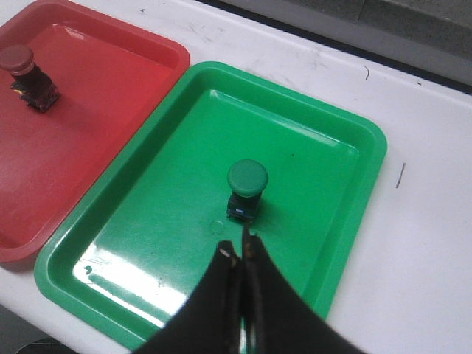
Operator: will need to grip the green button, how wide is it
I need it in cm.
Robot: 3.6
Operator: I need to know which of the red tray at pixel (113,69) and the green tray at pixel (130,254) is farther from the camera.
Robot: red tray
Operator: Give the depth of the green button relative to the camera. I need it in cm.
Robot: 33.4
